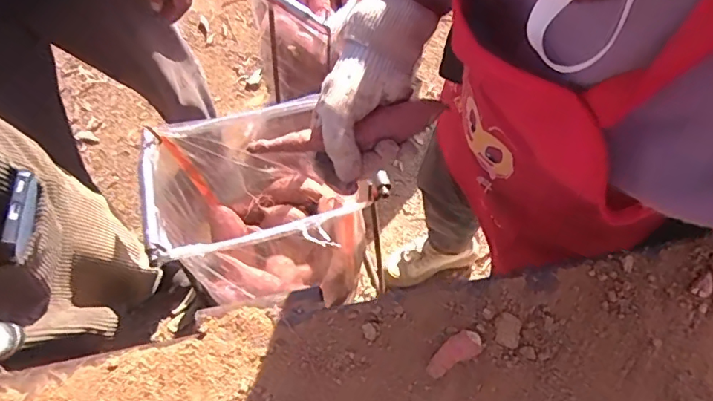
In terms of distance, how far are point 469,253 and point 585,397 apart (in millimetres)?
948

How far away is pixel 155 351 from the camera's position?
15.65 inches

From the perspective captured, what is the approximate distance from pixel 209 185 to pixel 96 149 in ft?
2.563

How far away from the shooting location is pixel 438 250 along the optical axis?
1.228m

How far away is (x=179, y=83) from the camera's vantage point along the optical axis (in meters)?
1.034

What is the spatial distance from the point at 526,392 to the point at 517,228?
0.267 metres

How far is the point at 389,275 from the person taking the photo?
1252 millimetres

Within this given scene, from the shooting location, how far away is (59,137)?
97.8cm

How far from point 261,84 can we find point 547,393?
1402 mm

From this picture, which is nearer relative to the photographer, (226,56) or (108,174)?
(108,174)

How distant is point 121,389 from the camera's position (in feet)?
1.268

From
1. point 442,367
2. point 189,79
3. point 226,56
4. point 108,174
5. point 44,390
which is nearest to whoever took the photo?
point 442,367

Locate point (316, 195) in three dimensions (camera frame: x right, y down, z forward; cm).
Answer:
(-7.3, -0.9, 96.9)

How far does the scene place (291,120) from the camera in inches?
31.04

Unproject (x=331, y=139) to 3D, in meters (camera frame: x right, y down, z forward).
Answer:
(-0.020, -0.050, 0.433)

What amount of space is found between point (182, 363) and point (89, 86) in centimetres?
145.6

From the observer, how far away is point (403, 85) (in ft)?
1.494

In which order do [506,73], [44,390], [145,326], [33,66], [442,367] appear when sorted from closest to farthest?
[506,73]
[442,367]
[44,390]
[33,66]
[145,326]

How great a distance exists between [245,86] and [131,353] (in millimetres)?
1289

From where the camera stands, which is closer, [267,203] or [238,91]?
[267,203]

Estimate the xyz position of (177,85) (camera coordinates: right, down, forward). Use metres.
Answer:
(-0.349, -0.225, 1.028)

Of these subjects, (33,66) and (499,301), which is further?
(33,66)

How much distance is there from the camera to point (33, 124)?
34.17 inches
